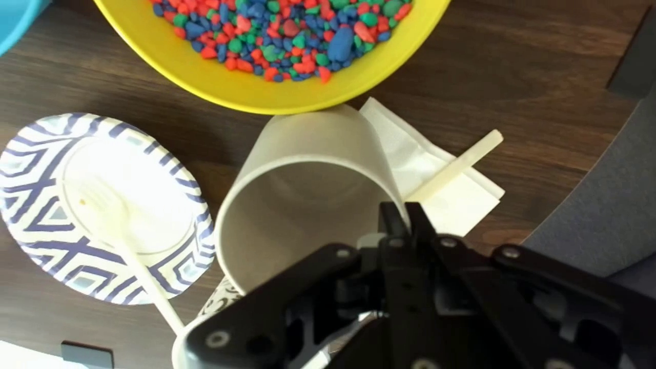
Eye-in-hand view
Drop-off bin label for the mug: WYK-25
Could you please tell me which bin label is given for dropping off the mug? The bin label given for the mug is WYK-25.
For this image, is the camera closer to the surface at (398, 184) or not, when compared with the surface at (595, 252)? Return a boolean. True
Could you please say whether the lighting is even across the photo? No, the lighting is uneven, with bright, washed-out areas on the left and darker areas elsewhere.
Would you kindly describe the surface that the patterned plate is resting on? The plate is resting on a dark brown surface with a wood-grain look.
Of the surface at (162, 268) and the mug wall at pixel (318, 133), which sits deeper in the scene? The surface at (162, 268).
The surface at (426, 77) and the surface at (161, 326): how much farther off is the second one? 12.0 cm.
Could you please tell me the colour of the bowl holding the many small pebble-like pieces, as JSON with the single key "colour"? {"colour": "yellow"}
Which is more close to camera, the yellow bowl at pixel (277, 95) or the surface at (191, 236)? The yellow bowl at pixel (277, 95).
